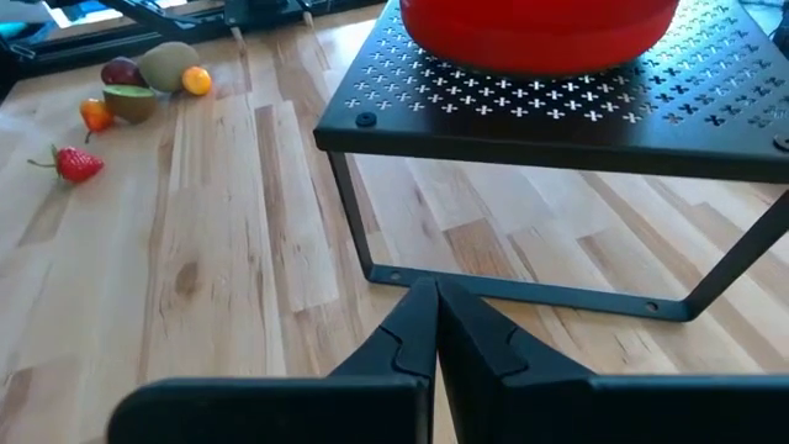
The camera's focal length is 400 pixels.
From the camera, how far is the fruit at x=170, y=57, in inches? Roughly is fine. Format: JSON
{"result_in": 19}
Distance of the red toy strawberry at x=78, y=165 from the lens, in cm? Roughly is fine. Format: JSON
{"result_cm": 38}
